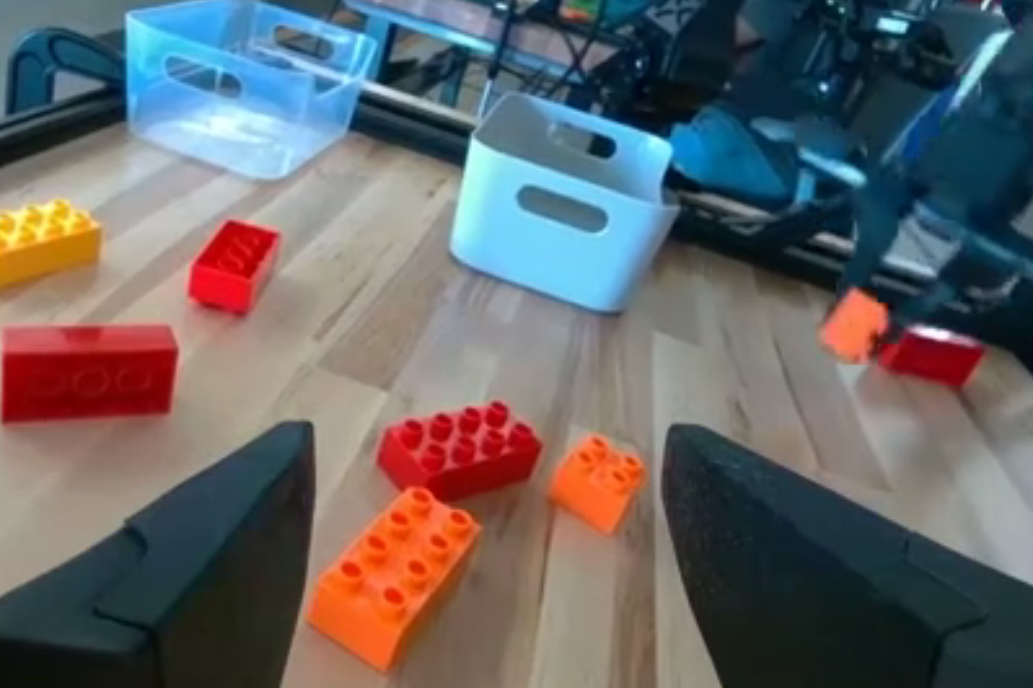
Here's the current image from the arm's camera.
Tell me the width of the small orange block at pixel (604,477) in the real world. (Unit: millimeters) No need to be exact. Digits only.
31
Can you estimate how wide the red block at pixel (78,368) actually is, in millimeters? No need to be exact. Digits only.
35
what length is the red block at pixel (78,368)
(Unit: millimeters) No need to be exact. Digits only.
63
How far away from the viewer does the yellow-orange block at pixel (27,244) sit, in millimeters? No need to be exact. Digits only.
395
